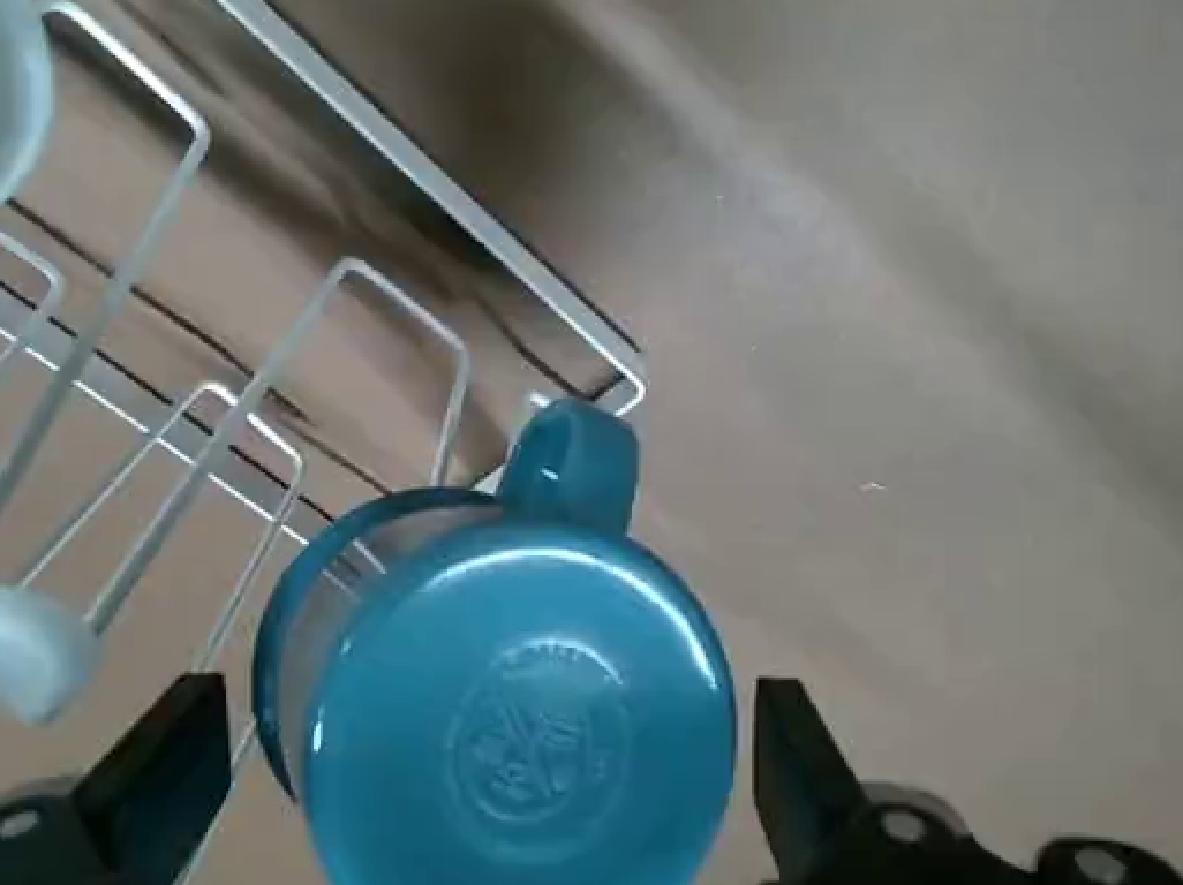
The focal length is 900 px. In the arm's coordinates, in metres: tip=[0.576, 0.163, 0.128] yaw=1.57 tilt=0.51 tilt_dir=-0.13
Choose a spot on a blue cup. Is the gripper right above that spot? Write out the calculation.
Blue cup: at (496, 694)
Going straight down, the gripper lands at: (553, 314)
Offset right in the image ≈ 0.004 m
Offset up in the image ≈ 0.027 m (measured in the arm's xy plane; from this camera angle, the point appears below the landing spot)
Image right, in the arm's axes = (cos(yaw), sin(yaw)) = (cos(1.57), sin(1.57)) = (0.001, 1.000)
Image up, in the arm's axes = (-sin(yaw), cos(yaw)) = (-1.000, 0.001)
Move = offset right × image right + offset up × image up = 0.004 × (0.001, 1.000) + 0.027 × (-1.000, 0.001) = (-0.027, 0.004) m
New position = tip + move = (0.576, 0.163) + (-0.027, 0.004) = (0.549, 0.167) m
Distance to move = √((-0.027)² + 0.004²) = 0.027 m
Lined up (within 0.02 m)? 0.027 ≥ 0.02, so no
